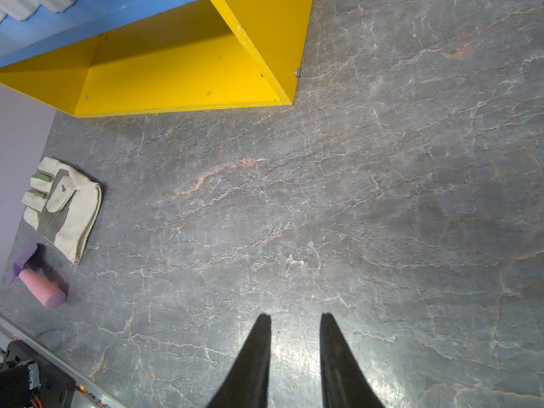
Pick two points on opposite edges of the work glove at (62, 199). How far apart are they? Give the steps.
Real size: about 13.1 cm
Endpoints: (47, 239), (75, 169)
Size in pixels = sqrt((75 - 47)^2 + (239 - 169)^2) = 75 px
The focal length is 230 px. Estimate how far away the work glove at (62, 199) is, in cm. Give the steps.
Distance = focal length * real size / size in pixels = 230 * 13.1 / 75 = 40.2 cm
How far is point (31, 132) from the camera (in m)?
0.495
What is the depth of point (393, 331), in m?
0.190
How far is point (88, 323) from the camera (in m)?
0.335
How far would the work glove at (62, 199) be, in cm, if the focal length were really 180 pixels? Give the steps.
Distance = focal length * real size / size in pixels = 180 * 13.1 / 75 = 31.4 cm
